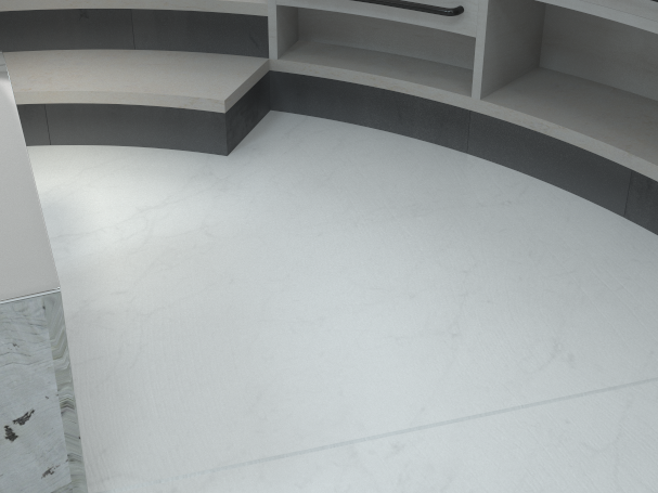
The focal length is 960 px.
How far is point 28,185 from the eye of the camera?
1.34 metres

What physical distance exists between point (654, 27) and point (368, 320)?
930mm

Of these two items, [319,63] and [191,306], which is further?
[319,63]

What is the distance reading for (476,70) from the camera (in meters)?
2.61

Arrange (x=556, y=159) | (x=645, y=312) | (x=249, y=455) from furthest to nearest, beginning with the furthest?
(x=556, y=159)
(x=645, y=312)
(x=249, y=455)

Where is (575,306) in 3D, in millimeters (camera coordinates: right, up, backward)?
(528, -127, -2117)

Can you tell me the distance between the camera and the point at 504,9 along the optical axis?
8.47 feet

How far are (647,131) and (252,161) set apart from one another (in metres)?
1.05

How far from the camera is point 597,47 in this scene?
2709 mm

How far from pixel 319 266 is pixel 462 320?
0.37 m

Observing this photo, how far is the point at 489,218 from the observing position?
96.0 inches

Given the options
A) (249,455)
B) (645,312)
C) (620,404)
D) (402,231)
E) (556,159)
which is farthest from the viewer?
(556,159)

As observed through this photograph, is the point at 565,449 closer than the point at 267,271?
Yes

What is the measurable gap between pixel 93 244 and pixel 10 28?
102 centimetres

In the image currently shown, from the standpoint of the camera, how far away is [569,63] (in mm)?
2791

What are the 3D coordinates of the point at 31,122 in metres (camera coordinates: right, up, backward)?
(-0.87, 0.36, -2.75)

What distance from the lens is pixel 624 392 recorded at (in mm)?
1878

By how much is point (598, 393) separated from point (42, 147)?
172 centimetres

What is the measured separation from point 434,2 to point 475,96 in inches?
11.1

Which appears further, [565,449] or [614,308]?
[614,308]

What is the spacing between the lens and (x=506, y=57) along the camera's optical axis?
268cm

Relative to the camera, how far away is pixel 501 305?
212 cm

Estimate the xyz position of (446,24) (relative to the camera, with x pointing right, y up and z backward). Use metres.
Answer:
(0.32, 0.61, -2.61)
